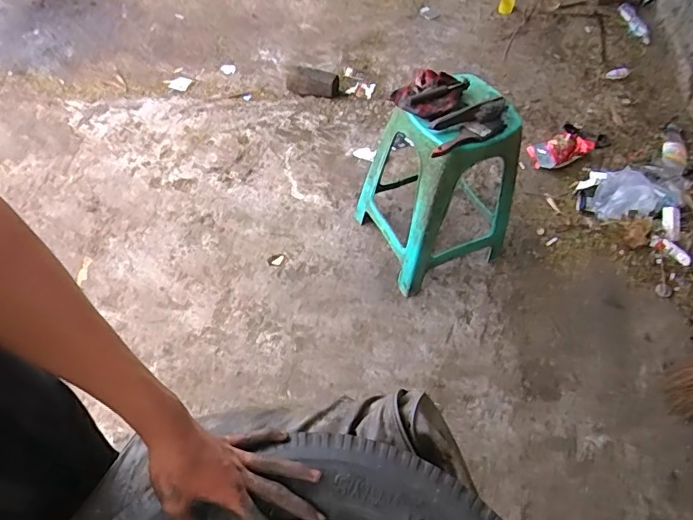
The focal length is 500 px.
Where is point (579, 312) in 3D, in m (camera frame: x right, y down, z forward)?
(0.652, 0.146, 1.392)

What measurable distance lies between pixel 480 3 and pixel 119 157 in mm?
1627

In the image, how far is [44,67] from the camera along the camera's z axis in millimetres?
2018

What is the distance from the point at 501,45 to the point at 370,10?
640 mm

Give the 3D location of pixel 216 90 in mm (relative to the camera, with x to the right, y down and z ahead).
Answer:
(-532, -692, 2031)

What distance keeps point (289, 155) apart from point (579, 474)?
125.3cm

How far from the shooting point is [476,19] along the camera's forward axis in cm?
221.9

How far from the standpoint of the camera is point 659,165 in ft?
5.380

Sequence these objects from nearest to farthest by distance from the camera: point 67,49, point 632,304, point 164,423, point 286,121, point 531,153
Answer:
point 164,423 → point 632,304 → point 531,153 → point 286,121 → point 67,49

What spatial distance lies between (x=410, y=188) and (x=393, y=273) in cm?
33.6

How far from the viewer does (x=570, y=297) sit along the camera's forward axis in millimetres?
1414

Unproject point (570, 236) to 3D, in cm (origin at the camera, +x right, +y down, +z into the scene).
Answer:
(67.2, -7.0, 149.7)

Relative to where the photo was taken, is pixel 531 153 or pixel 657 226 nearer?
pixel 657 226

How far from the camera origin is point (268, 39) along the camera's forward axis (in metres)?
2.200

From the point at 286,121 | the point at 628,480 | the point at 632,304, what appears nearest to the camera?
the point at 628,480

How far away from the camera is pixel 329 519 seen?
471mm

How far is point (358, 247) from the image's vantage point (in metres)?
1.444

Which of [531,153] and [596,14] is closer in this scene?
[531,153]

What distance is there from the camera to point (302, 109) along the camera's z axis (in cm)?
197.0

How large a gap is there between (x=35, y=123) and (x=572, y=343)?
193.7 centimetres

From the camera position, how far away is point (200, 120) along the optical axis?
1.839m

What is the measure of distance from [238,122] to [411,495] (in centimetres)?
165.9

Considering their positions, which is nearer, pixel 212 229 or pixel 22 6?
pixel 212 229
